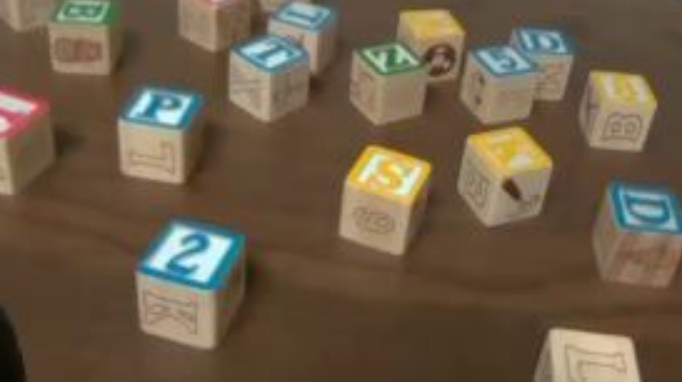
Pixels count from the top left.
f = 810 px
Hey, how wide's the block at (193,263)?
roughly 39 mm
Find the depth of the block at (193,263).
roughly 283 mm
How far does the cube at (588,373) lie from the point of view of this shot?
roughly 267 mm
